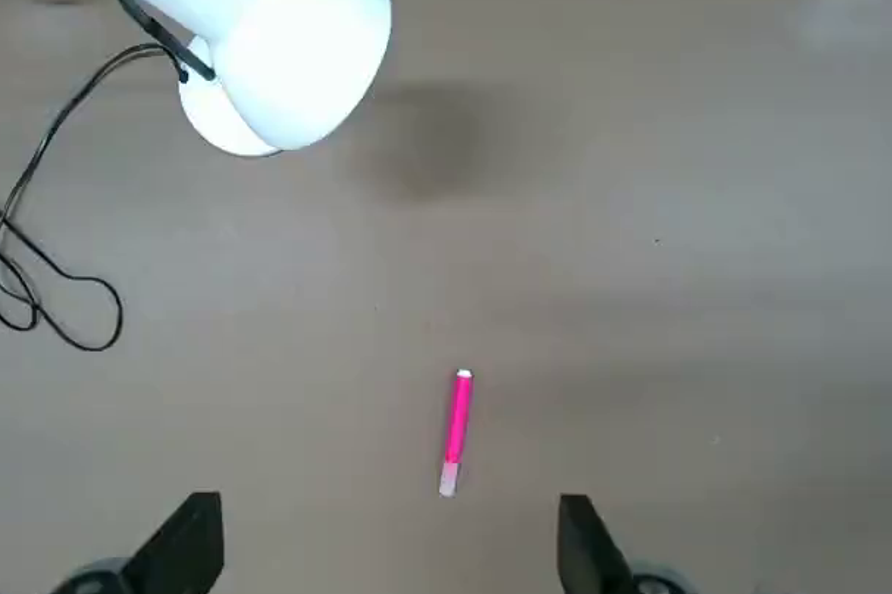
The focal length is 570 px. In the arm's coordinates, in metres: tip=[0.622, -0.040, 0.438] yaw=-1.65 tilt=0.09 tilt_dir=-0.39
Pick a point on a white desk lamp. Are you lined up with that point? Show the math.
White desk lamp: pixel (293, 30)
Going straight down, the gripper lands at: (411, 351)
Error right in the image ≈ -0.056 m
Error up in the image ≈ 0.192 m
Image right, in the arm's axes = (cos(yaw), sin(yaw)) = (cos(-1.65), sin(-1.65)) = (-0.079, -0.997)
Image up, in the arm's axes = (-sin(yaw), cos(yaw)) = (0.997, -0.079)
Move = error right × image right + error up × image up = -0.056 × (-0.079, -0.997) + 0.192 × (0.997, -0.079) = (0.196, 0.041) m
Target = tip + move = (0.622, -0.040) + (0.196, 0.041) = (0.818, 0.001) m
Length of the move = √(0.196² + 0.041²) = 0.200 m
Lined up (within 0.02 m)? 0.200 ≥ 0.02, so no
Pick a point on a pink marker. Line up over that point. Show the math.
Pink marker: pixel (466, 380)
Going straight down, the gripper lands at: (411, 351)
Error right in the image ≈ 0.055 m
Error up in the image ≈ -0.029 m
Image right, in the arm's axes = (cos(yaw), sin(yaw)) = (cos(-1.65), sin(-1.65)) = (-0.079, -0.997)
Image up, in the arm's axes = (-sin(yaw), cos(yaw)) = (0.997, -0.079)
Move = error right × image right + error up × image up = 0.055 × (-0.079, -0.997) + (-0.029) × (0.997, -0.079) = (-0.033, -0.053) m
Target = tip + move = (0.622, -0.040) + (-0.033, -0.053) = (0.589, -0.093) m
Length of the move = √((-0.033)² + (-0.053)²) = 0.062 m
Lined up to begin with (within 0.02 m)? 0.062 ≥ 0.02, so no
